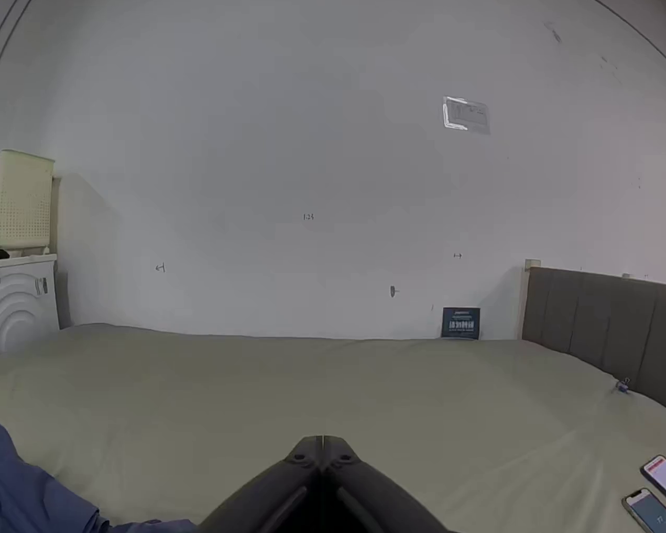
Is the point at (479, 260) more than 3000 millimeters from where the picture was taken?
No.
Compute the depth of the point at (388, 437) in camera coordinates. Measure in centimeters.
44.3 centimeters.
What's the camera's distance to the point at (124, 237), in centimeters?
113.2 centimeters.
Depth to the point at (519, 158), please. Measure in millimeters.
1149 millimeters.
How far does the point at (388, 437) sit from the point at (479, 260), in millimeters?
942 millimeters.
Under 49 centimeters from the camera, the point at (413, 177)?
No.
